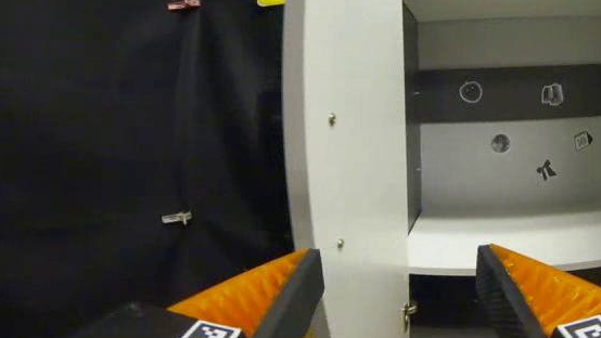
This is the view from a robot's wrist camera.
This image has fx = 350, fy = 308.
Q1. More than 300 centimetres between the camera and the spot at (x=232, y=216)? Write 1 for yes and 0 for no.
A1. 0

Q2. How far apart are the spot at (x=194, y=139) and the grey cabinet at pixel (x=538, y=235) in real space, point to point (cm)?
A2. They're about 98.3 centimetres apart.

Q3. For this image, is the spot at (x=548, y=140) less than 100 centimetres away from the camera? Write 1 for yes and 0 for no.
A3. 1

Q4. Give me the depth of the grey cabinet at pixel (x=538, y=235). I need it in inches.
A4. Maybe 19.1 inches.

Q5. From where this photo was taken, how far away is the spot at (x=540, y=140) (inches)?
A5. 22.2 inches from the camera.

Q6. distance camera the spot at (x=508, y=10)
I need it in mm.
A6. Estimated at 479 millimetres.

